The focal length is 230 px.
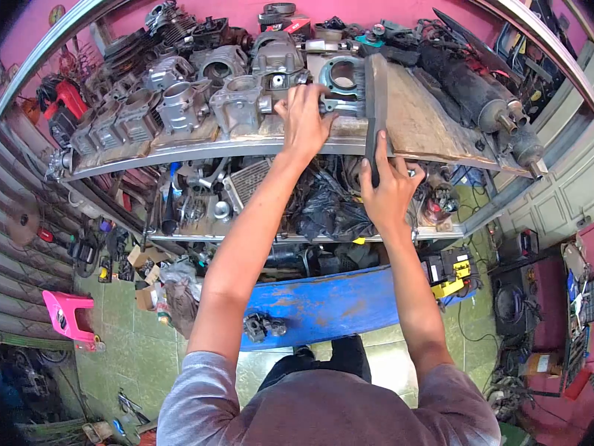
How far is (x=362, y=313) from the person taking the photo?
2.780 feet

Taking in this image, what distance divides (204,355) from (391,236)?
0.326m

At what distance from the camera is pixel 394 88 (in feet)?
1.641

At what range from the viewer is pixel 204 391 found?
187 millimetres

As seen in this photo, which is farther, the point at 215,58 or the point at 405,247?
the point at 215,58

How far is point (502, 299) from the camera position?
3.684 ft

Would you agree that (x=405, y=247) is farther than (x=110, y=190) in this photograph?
No

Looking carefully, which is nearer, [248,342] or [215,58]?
[215,58]

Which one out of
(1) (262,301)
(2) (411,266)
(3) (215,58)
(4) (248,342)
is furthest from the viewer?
(1) (262,301)

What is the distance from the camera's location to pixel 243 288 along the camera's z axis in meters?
0.325

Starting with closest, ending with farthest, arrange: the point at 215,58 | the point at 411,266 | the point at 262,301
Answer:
the point at 411,266 → the point at 215,58 → the point at 262,301

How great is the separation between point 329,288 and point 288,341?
0.273 m

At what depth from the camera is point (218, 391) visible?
194 mm

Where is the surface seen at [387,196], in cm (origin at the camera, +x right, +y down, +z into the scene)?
(13.7, -4.0, 32.7)

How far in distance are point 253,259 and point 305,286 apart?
620 mm

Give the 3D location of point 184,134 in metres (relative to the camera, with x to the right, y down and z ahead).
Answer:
(-0.238, -0.187, 0.417)

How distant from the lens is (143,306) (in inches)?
47.92

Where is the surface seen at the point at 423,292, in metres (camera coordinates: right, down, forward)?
(0.213, 0.117, 0.333)

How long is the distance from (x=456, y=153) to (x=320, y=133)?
1.060 feet

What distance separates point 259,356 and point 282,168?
124.4cm

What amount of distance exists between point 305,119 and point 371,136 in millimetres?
108

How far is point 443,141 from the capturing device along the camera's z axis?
1.387ft

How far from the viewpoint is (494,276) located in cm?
128.8
